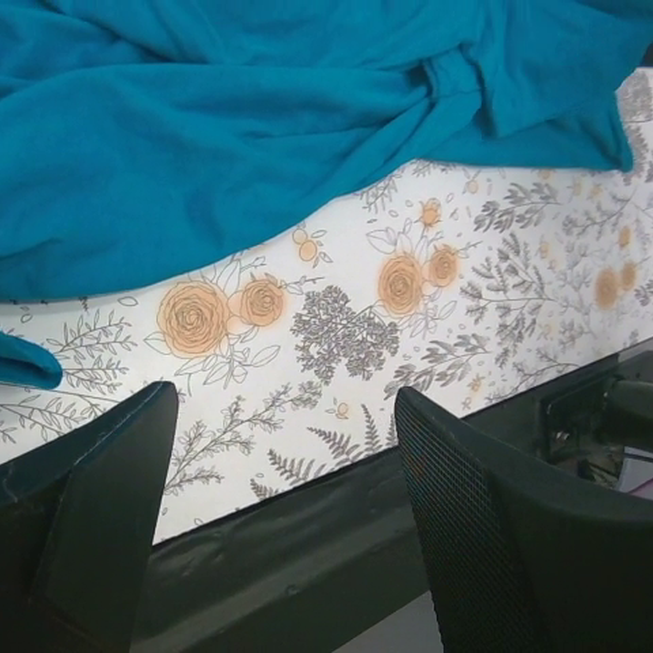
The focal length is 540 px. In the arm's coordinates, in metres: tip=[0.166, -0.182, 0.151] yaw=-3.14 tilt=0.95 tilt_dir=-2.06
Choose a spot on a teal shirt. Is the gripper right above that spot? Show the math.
Teal shirt: pixel (61, 148)
Going straight down, the gripper lands at: (129, 348)
Offset right in the image ~ -0.036 m
Offset up in the image ~ 0.085 m
Image right, in the arm's axes = (cos(yaw), sin(yaw)) = (cos(-3.14), sin(-3.14)) = (-1.000, -0.002)
Image up, in the arm's axes = (-sin(yaw), cos(yaw)) = (0.002, -1.000)
Move = offset right * image right + offset up * image up = -0.036 * (-1.000, -0.002) + 0.085 * (0.002, -1.000) = (0.036, -0.085) m
Target = tip + move = (0.166, -0.182) + (0.036, -0.085) = (0.202, -0.267) m
Distance to move = sqrt(0.036**2 + (-0.085)**2) = 0.092 m
Lined up (within 0.02 m)? 0.092 >= 0.02, so no
